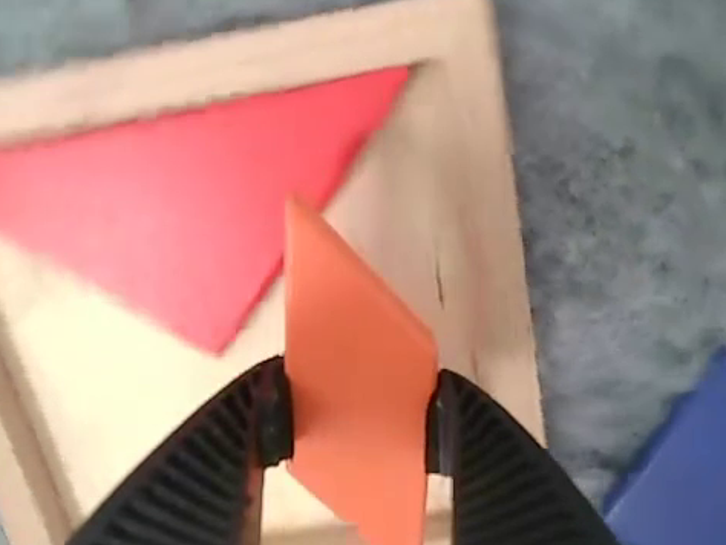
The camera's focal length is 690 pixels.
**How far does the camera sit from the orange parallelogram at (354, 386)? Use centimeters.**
11.7 centimeters

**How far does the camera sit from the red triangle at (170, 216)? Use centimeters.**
12.9 centimeters

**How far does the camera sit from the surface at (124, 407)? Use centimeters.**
15.4 centimeters

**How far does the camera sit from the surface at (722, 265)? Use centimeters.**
13.6 centimeters

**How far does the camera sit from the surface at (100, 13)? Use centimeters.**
12.9 centimeters

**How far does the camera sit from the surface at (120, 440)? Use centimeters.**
15.8 centimeters

